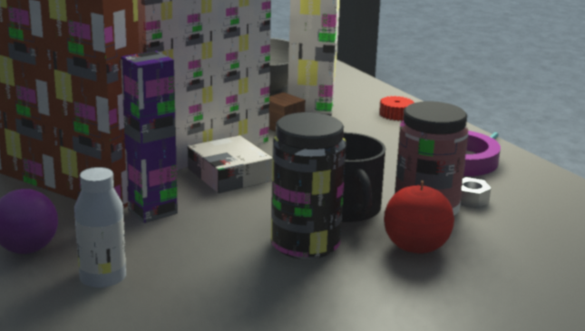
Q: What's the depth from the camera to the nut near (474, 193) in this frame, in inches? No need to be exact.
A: 42
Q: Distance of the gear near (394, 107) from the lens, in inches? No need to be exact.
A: 52
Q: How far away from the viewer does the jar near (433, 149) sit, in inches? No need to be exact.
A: 39
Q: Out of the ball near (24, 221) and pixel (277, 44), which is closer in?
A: ball near (24, 221)
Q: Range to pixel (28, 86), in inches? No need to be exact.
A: 41
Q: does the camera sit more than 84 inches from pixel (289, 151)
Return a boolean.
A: False
